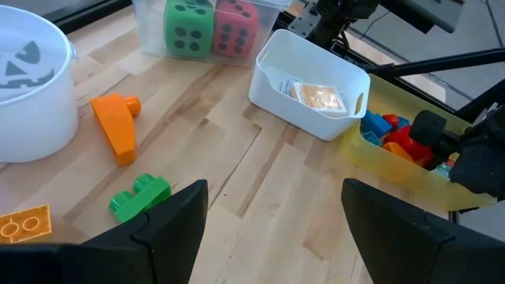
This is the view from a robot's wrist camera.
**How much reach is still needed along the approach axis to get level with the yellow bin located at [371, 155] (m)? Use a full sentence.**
Projected onto the approach axis, the distance from the fingertips to the yellow bin located at [371, 155] comes to 0.292 metres.

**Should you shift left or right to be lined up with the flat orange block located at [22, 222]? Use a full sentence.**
The side of the gripper that the flat orange block located at [22, 222] is on is the left.

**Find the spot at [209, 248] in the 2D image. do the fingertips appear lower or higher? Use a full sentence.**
In the 2D image, the fingertips appear higher than the spot at [209, 248].

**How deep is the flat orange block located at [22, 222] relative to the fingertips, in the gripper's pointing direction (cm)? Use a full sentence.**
The approach-axis offset between the TCP and the flat orange block located at [22, 222] is 11.7 centimetres.

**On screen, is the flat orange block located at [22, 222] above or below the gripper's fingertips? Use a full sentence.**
In the image, the flat orange block located at [22, 222] is below the gripper's fingertips.

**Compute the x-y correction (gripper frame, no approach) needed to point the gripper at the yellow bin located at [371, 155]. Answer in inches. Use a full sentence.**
To center the yellow bin located at [371, 155] on the tool axis, the gripper moves 7.1 inches right and 4.1 inches down.

